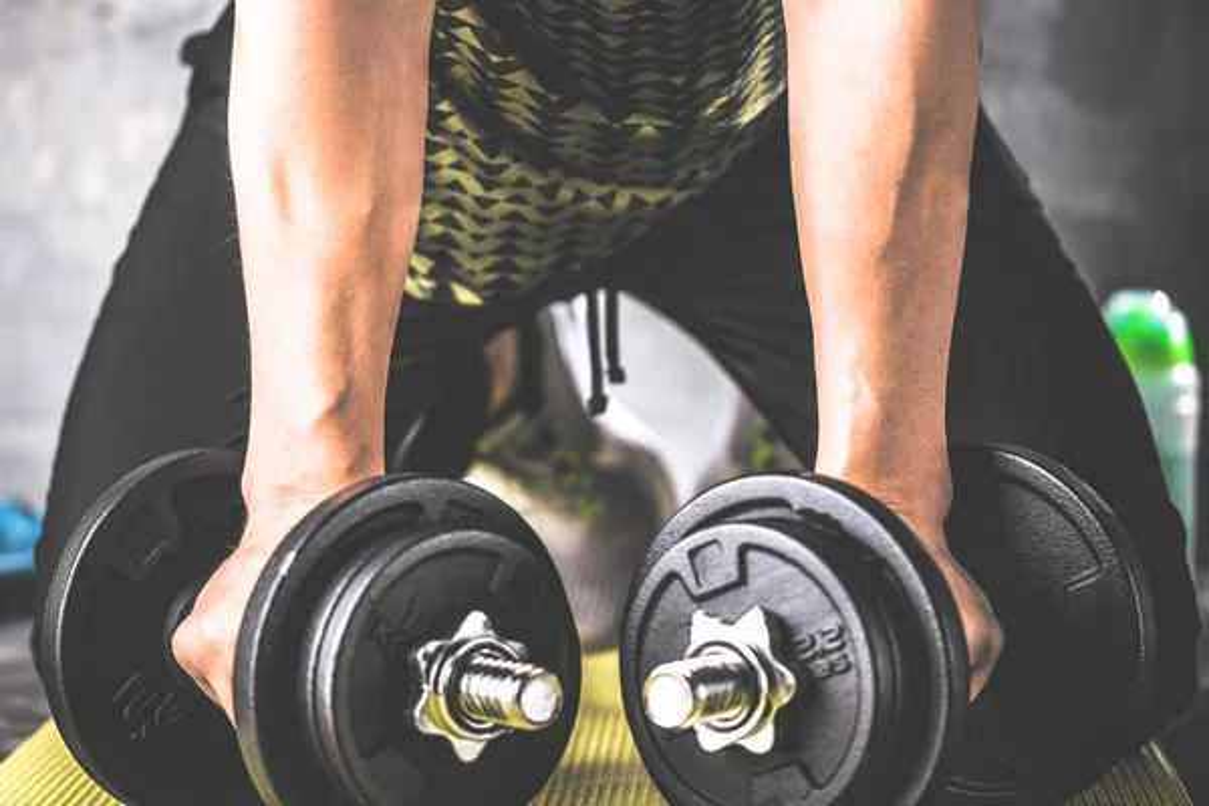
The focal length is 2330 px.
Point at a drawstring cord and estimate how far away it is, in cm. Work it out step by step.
Position in the image: (609, 347)
Edge pixels: (601, 414), (607, 289)
Span in the image = √((607 − 601)² + (414 − 289)²) = 125 px
Physical span ≈ 7.6 cm
Depth = focal length × physical span ÷ span in the image = 2330 × 7.6 ÷ 125 = 141.7 cm
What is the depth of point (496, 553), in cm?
91.6
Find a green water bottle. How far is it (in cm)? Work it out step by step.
Position in the image: (1163, 387)
Edge pixels: (1141, 291), (1195, 567)
Span in the image = √((1195 − 1141)² + (567 − 291)²) = 281 px
Physical span ≈ 21.5 cm
Depth = focal length × physical span ÷ span in the image = 2330 × 21.5 ÷ 281 = 178.3 cm
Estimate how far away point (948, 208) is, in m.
0.962
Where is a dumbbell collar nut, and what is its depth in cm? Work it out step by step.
Position in the image: (724, 686)
Edge pixels: (655, 724), (774, 655)
Span in the image = √((774 − 655)² + (724 − 655)²) = 138 px
Physical span ≈ 5.3 cm
Depth = focal length × physical span ÷ span in the image = 2330 × 5.3 ÷ 138 = 89.5 cm
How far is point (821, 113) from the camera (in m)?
0.964
